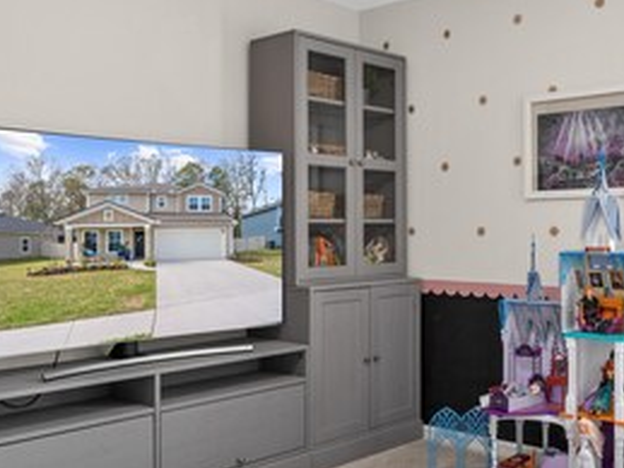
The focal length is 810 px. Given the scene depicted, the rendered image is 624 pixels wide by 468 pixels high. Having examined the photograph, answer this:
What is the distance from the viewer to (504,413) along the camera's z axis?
371 centimetres

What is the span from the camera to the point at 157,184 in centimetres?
369

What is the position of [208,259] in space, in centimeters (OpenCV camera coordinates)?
(-47, 12, 385)

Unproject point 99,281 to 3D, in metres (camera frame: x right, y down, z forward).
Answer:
(-0.85, 0.19, 3.46)

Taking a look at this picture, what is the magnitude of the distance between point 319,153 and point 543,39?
1321 mm

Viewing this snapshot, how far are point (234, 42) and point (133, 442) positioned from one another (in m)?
2.11

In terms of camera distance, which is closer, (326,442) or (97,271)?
(97,271)

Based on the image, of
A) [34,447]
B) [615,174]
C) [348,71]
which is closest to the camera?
[34,447]

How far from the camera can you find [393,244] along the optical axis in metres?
4.70

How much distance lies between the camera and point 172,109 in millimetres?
4086

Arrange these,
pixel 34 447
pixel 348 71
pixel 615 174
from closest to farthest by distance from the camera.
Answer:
pixel 34 447 < pixel 615 174 < pixel 348 71

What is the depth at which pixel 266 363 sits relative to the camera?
427cm

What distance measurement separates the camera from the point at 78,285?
3399mm

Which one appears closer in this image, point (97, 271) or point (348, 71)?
point (97, 271)

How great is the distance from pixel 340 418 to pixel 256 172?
4.41 feet

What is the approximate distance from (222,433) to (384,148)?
1.89 m

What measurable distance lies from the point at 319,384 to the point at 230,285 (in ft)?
2.27

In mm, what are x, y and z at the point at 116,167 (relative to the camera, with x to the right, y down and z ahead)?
(-813, -283, 3556)

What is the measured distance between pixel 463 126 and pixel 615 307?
1.48 metres

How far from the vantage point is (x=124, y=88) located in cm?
390

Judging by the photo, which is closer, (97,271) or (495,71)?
(97,271)

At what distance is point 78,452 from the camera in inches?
129

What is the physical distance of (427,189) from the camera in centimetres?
465
